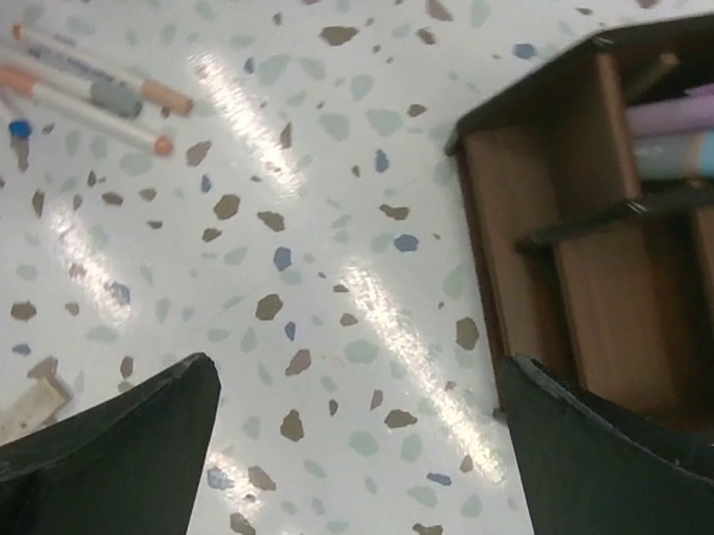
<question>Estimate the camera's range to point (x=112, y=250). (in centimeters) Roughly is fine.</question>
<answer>Approximately 36cm.</answer>
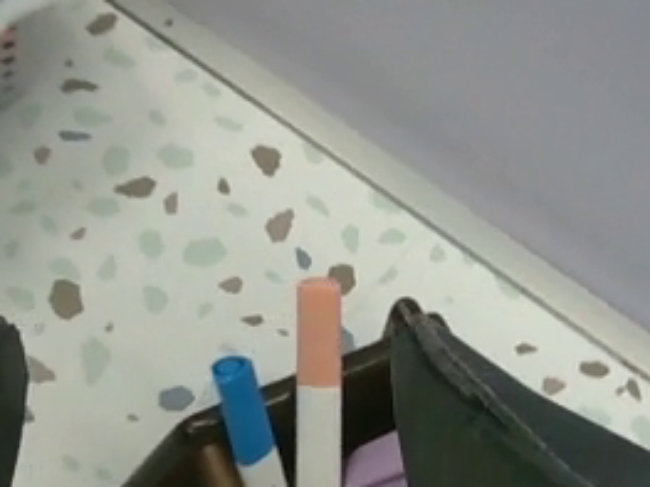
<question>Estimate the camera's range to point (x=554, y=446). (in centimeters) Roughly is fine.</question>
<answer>Approximately 10cm.</answer>
